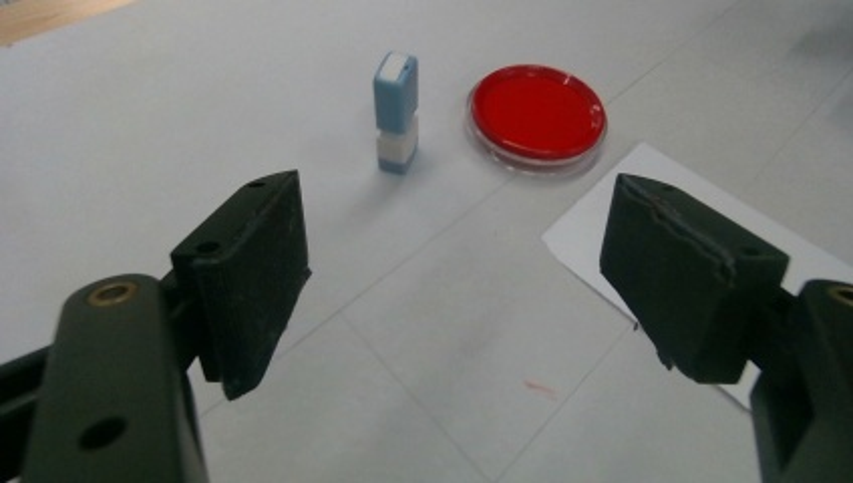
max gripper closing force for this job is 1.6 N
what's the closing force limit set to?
1.6 N max
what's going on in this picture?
a dark two-fingered gripper is over a pale surface with a small blue and white block-like item, a round red dish and a white sheet of paper on it.
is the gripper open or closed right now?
the gripper is open.
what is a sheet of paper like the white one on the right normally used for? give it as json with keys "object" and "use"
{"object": "sheet of paper", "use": "writing, drawing or printing on"}
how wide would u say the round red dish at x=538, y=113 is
about 7.6 cm
